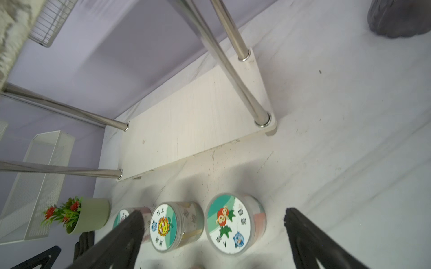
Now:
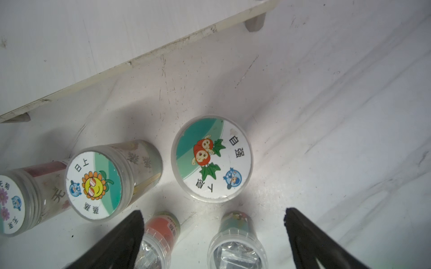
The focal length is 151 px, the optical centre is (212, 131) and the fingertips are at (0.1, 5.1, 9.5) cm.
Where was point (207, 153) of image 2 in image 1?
[225, 218]
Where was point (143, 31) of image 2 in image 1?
[202, 140]
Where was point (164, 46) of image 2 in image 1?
[211, 148]
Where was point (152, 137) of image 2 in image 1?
[200, 200]
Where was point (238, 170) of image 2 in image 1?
[242, 234]
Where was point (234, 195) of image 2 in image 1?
[239, 253]
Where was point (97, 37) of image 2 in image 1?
[181, 141]
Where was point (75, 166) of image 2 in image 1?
[157, 212]
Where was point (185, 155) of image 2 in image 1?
[212, 216]
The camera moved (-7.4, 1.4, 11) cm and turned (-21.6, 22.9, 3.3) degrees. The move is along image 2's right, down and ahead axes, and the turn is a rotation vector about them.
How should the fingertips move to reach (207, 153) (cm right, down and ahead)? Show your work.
In image 1: (225, 218)
Lens distortion: small, but non-square pixels can throw off triangulation
Estimated depth ≈ 15.0 cm
Right of the camera ≈ -0.5 cm
Down from the camera ≈ 2.0 cm
Offset = (right, down, depth) - fingertips = (-0.5, 2.0, 15.0) - (0.1, 5.1, 9.5) = (-0.6, -3.1, 5.5) cm
Between the fingers? no
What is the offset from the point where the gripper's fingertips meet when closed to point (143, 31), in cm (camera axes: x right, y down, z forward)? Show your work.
In image 1: (202, 140)
Lens distortion: small, but non-square pixels can throw off triangulation
Estimated depth ≈ 17.9 cm
Right of the camera ≈ -8.2 cm
Down from the camera ≈ -11.1 cm
Offset = (right, down, depth) - fingertips = (-8.2, -11.1, 17.9) - (0.1, 5.1, 9.5) = (-8.3, -16.2, 8.4) cm
Between the fingers? no
